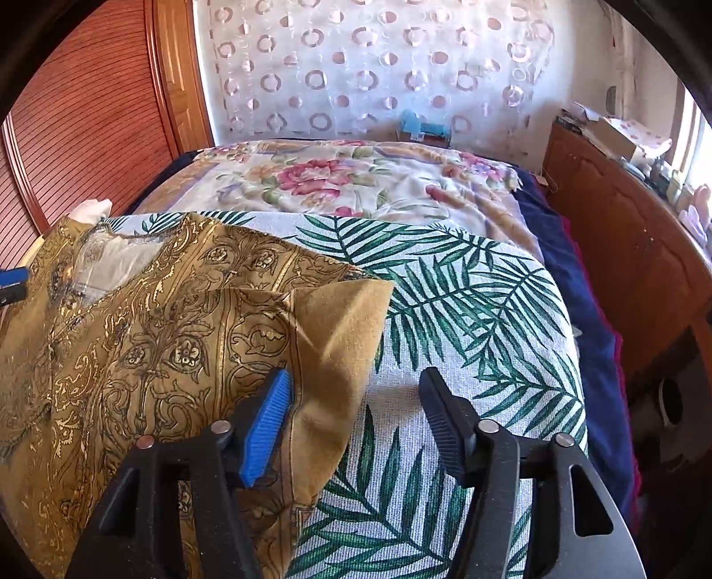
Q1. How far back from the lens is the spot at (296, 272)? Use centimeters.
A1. 14.3cm

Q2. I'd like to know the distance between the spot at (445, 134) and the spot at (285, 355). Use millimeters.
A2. 1683mm

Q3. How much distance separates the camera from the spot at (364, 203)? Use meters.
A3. 0.682m

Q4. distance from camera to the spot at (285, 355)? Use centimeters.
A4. 11.1cm

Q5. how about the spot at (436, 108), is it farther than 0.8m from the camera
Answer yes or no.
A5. yes

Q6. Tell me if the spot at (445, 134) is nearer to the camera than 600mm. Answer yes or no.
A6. no

